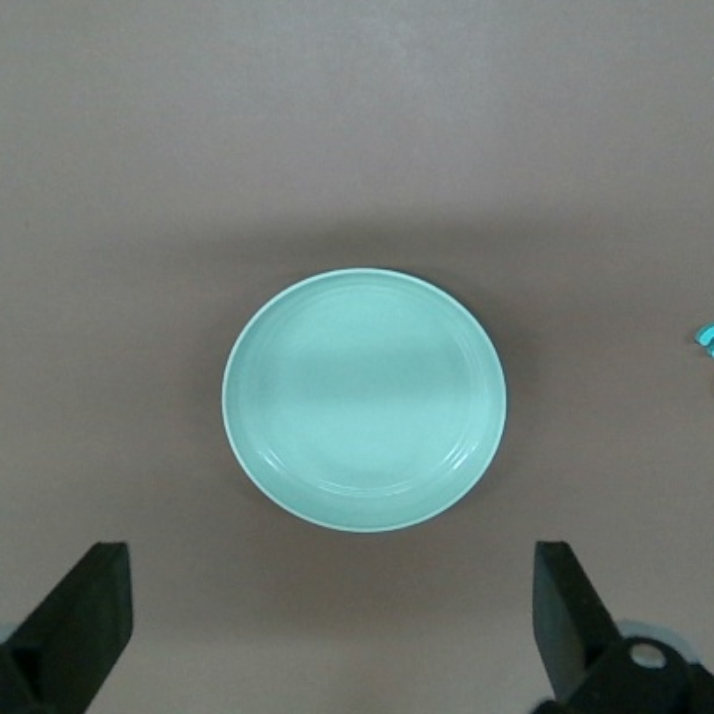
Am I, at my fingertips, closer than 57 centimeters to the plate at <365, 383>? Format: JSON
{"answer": true}
